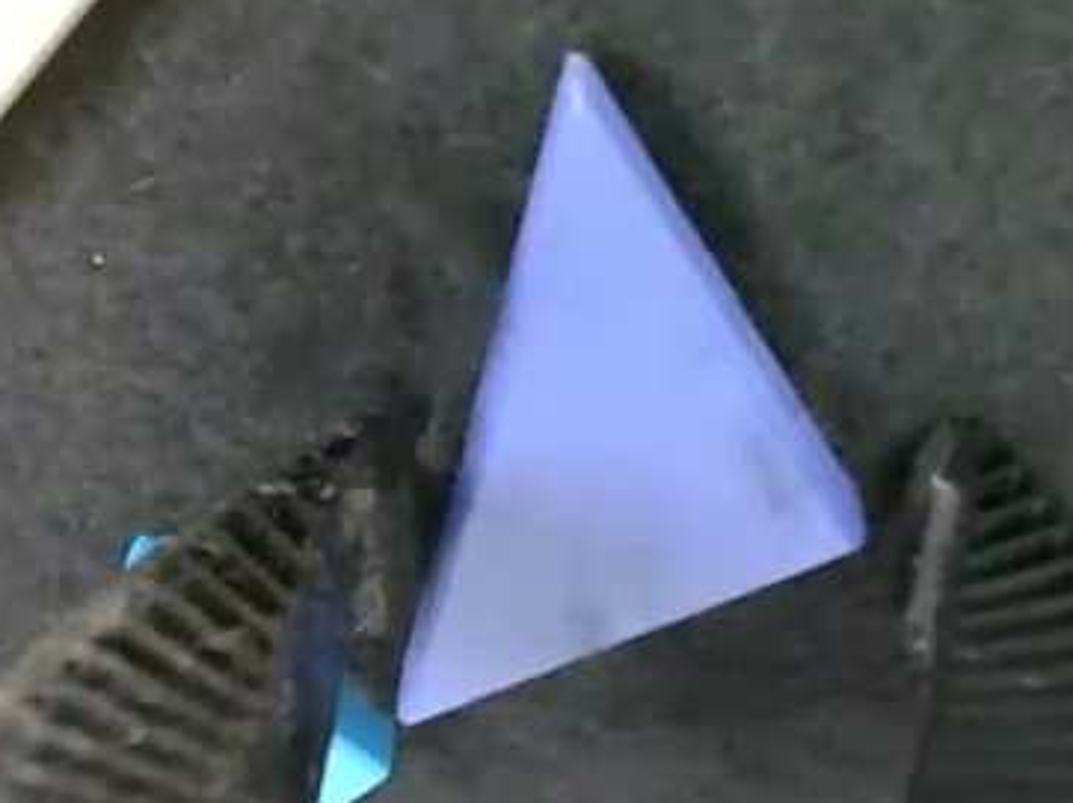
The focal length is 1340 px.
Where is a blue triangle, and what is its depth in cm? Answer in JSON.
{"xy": [650, 478], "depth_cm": 11.8}
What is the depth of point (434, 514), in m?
0.128
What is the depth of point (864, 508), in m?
0.125
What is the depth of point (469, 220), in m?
0.113
